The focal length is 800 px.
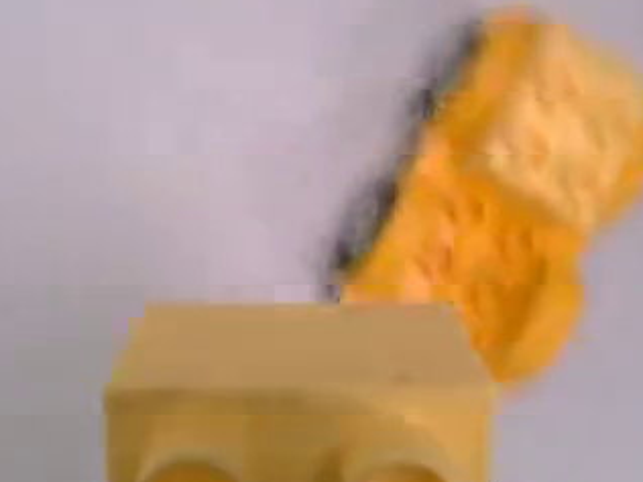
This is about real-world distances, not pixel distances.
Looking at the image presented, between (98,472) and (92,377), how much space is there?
0.083ft

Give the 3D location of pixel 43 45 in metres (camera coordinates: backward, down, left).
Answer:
(-0.211, -0.053, 0.075)

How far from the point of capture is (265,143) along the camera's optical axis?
22.3 cm

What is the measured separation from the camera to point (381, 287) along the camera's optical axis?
20.5 centimetres

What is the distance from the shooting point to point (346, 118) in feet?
0.75

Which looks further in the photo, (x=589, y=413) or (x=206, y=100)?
(x=589, y=413)

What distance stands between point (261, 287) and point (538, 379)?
0.09 m

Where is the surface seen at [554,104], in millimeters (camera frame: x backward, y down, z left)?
(-199, -34, -58)

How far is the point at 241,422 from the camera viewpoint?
69 mm

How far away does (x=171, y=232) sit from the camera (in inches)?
8.52

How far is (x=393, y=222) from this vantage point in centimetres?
21.0

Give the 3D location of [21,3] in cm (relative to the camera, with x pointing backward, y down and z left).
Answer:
(-21.0, -6.4, 8.1)

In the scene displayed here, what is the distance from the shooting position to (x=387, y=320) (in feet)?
0.27

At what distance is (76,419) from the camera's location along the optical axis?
208mm

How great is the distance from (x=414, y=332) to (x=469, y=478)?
0.61 inches

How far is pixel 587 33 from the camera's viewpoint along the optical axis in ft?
0.81

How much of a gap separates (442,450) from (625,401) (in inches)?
7.70

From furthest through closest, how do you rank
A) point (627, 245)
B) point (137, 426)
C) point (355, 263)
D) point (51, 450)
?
point (627, 245)
point (355, 263)
point (51, 450)
point (137, 426)

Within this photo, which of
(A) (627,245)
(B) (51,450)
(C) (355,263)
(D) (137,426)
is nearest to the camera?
(D) (137,426)

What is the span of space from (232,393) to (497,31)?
0.548 feet

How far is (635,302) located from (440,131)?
8.8 centimetres

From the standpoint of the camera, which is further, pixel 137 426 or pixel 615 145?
pixel 615 145
